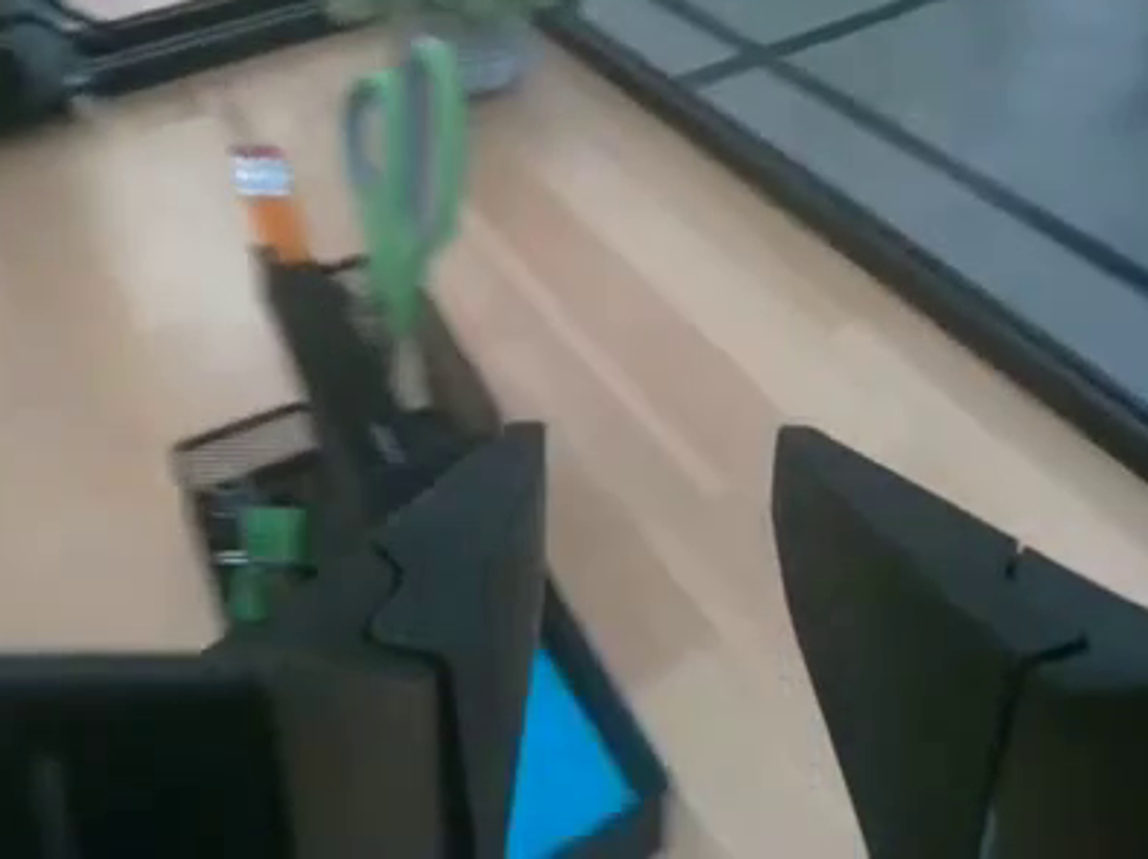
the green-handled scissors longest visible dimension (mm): 102
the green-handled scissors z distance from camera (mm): 338
